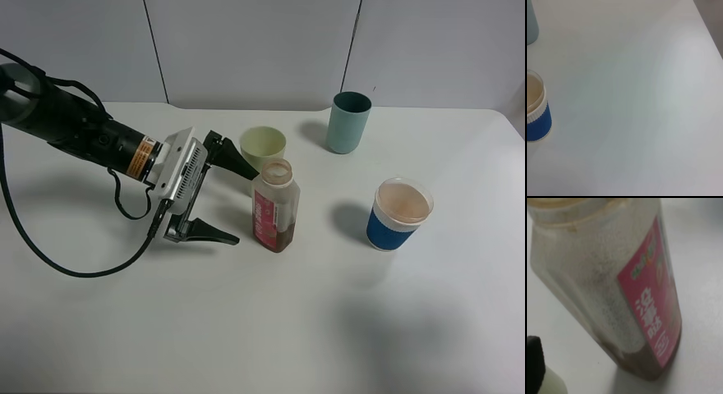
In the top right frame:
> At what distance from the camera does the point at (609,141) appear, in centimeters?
38.2 cm
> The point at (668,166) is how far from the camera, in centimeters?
36.4 cm
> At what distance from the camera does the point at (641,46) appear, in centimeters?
53.2 cm
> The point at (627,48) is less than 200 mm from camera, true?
no
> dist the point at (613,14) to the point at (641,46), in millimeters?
127 mm
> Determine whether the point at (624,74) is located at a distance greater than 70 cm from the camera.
no
